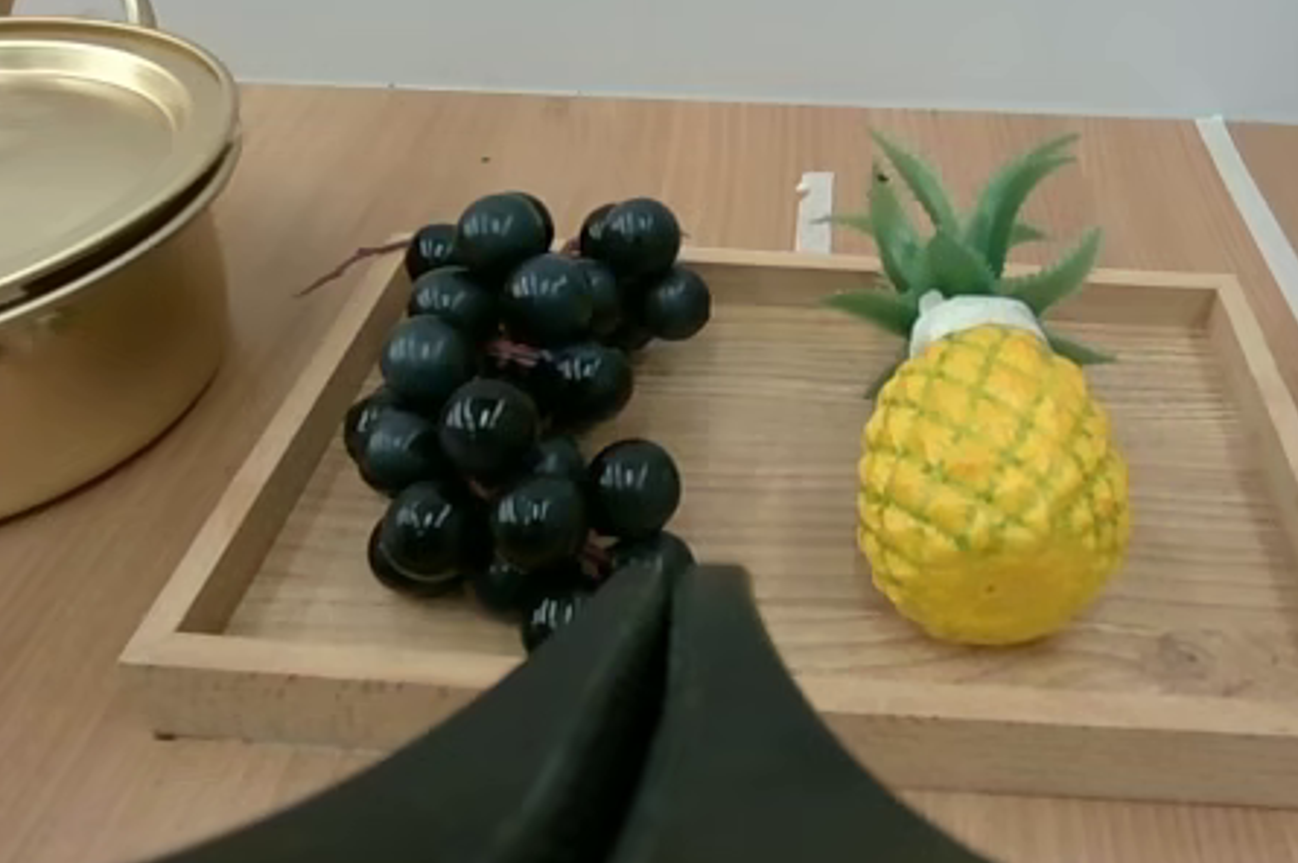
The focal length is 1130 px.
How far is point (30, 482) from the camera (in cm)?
27.9
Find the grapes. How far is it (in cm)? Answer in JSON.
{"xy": [526, 397], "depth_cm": 24.5}
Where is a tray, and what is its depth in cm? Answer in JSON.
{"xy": [774, 470], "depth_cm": 29.7}
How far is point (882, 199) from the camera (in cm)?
29.8
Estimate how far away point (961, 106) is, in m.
0.484
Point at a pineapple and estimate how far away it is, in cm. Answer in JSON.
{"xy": [993, 485], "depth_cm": 22.0}
